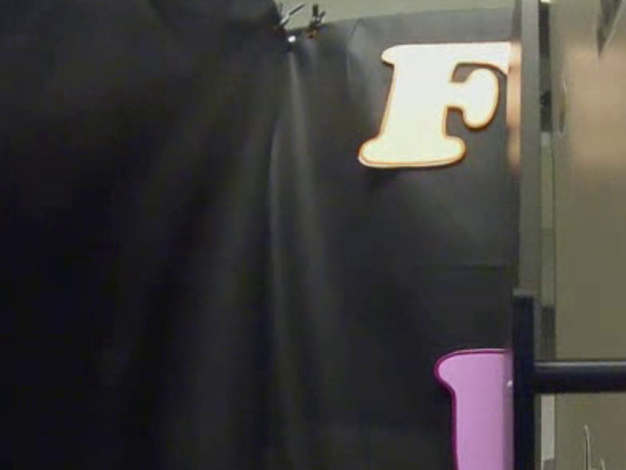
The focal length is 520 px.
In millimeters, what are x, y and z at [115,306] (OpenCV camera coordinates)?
(-209, 66, 503)

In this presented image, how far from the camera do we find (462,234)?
76.0 centimetres

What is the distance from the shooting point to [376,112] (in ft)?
2.899

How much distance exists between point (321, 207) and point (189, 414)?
16.56 inches

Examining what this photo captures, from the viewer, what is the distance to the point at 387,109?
86.6 cm

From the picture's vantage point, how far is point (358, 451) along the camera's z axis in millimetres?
718

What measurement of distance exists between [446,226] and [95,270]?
1.699 ft

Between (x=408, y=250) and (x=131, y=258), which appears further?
(x=408, y=250)

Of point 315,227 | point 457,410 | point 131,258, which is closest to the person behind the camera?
point 131,258

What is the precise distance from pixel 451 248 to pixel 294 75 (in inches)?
20.24

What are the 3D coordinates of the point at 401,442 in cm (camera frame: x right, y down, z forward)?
(12.1, 35.1, 70.3)

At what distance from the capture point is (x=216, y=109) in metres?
0.722

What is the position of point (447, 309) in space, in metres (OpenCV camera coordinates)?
(0.202, 0.126, 0.738)

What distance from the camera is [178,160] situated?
24.64 inches

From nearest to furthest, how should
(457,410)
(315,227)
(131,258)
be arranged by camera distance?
(131,258)
(457,410)
(315,227)

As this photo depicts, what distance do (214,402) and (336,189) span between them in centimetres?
41.8

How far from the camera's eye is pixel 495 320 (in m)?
0.711

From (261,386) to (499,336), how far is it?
377 millimetres

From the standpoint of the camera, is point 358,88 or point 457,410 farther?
point 358,88

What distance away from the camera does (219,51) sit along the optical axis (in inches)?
27.54

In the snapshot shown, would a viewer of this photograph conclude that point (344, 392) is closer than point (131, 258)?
No

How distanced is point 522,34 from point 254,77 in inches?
22.17

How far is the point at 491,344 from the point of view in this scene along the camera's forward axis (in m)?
0.704
